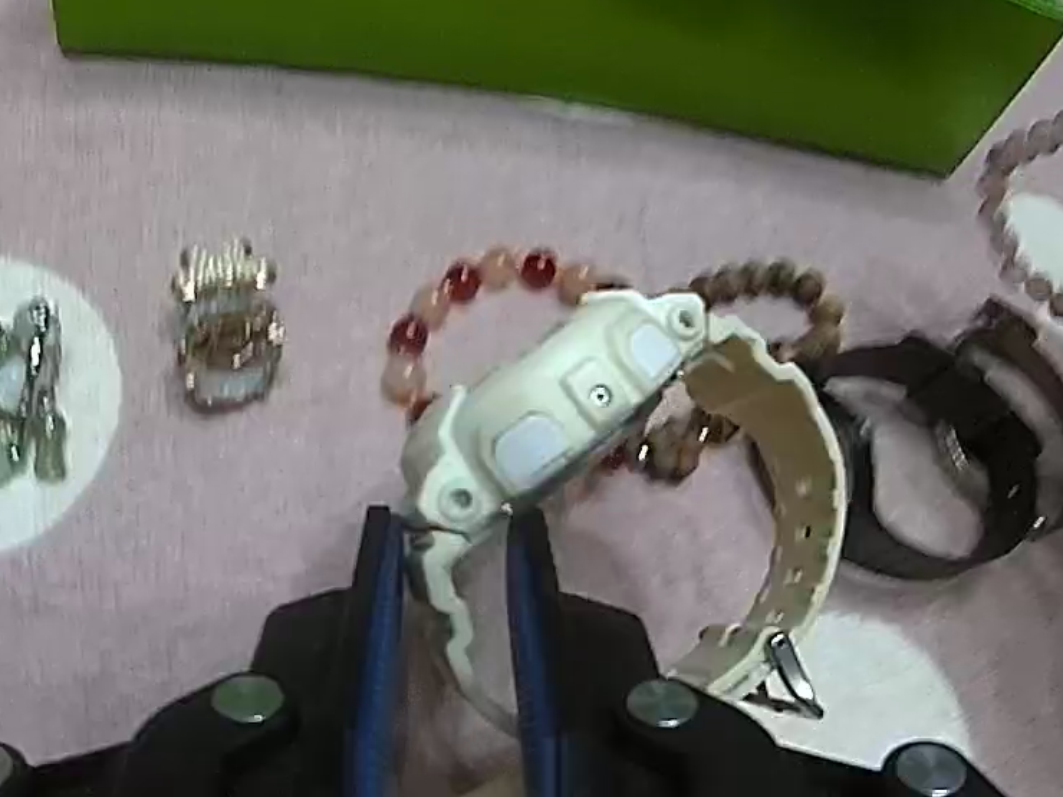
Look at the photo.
In a depth visualization where nearer surfaces are drawn brighter, which would appear darker, the white watch @ (x=581, y=404) or the gold ornament? -> The gold ornament.
Towing the white watch @ (x=581, y=404) and the gold ornament away from the lens together, is the gold ornament the trailing one? -> No.
Put a dot at the midpoint of the black watch @ (x=954, y=461) and the gold ornament: is the black watch @ (x=954, y=461) to the dot's right or left? -> Right.
Because of the gold ornament, which side of the frame is the safe lane, left or right? -> Right.
